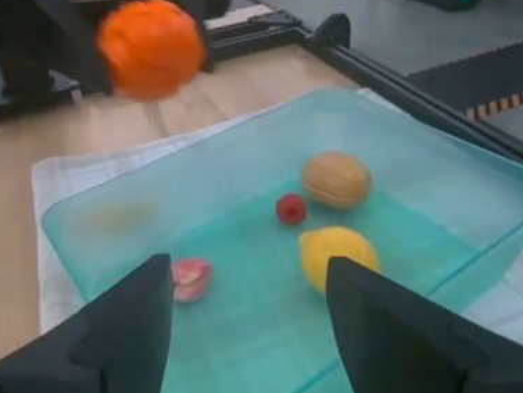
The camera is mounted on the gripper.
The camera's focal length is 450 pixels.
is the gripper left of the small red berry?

Yes.

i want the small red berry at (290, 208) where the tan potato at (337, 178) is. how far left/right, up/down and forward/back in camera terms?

1.3 inches to the right / 0.9 inches up / 0.3 inches back.

